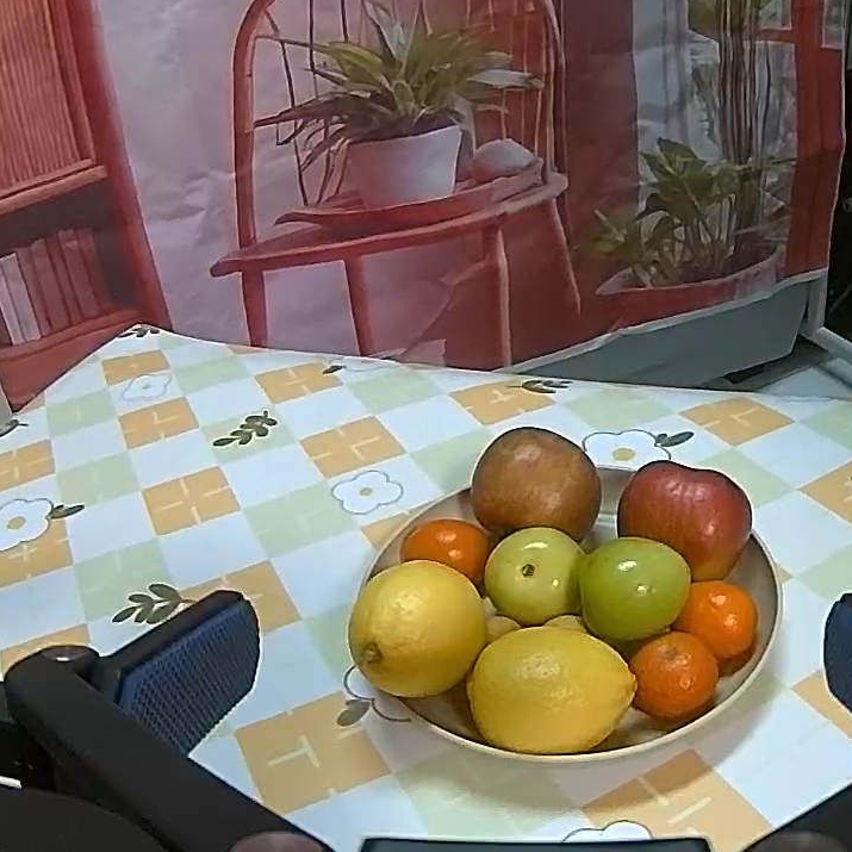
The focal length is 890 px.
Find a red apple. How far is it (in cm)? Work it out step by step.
Position in the image: (697, 511)
Endpoints: (631, 479), (743, 547)
Apparent size = √((743 - 631)² + (547 - 479)²) = 131 px
Real size ≈ 6.2 cm
Depth = focal length · real size / apparent size = 890 · 6.2 / 131 = 42.1 cm
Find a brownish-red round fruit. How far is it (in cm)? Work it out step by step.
Position in the image: (532, 474)
Endpoints: (473, 476), (599, 488)
Apparent size = √((599 - 473)² + (488 - 476)²) = 127 px
Real size ≈ 6.2 cm
Depth = focal length · real size / apparent size = 890 · 6.2 / 127 = 43.4 cm
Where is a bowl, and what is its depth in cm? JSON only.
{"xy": [446, 710], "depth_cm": 36.0}
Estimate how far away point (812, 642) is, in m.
0.39
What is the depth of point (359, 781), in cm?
34.3
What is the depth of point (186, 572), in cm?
46.2
